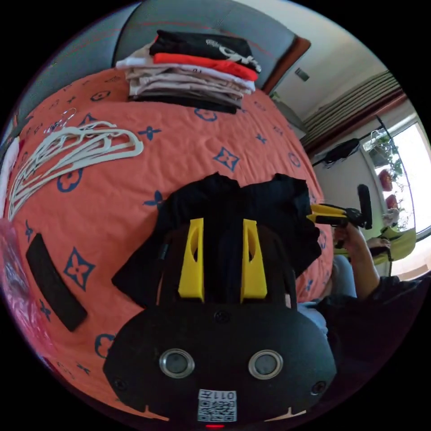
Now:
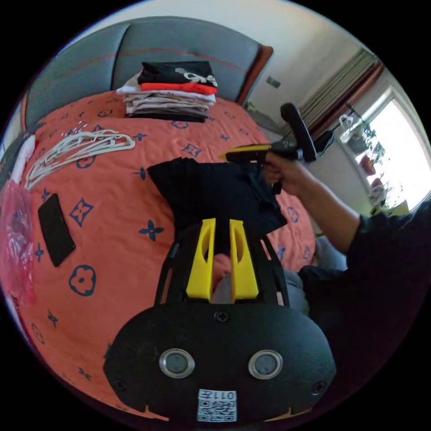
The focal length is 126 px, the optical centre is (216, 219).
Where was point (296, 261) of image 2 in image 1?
[317, 288]
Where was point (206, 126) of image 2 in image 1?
[238, 120]
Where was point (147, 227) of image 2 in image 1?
hidden
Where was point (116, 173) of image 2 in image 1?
[118, 204]
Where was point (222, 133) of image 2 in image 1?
[257, 131]
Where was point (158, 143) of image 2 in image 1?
[179, 145]
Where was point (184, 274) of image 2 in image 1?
on the gripper
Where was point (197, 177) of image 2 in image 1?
[242, 210]
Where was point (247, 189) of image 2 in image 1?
[291, 220]
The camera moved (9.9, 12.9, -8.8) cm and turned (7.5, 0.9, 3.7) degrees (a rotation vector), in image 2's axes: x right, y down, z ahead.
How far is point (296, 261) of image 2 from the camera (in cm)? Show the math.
In image 1: (317, 288)
Lens distortion: too large to triangulate
Depth ≈ 40.0 cm
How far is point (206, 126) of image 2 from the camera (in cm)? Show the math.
In image 1: (238, 120)
Lens distortion: too large to triangulate
Depth ≈ 49.3 cm
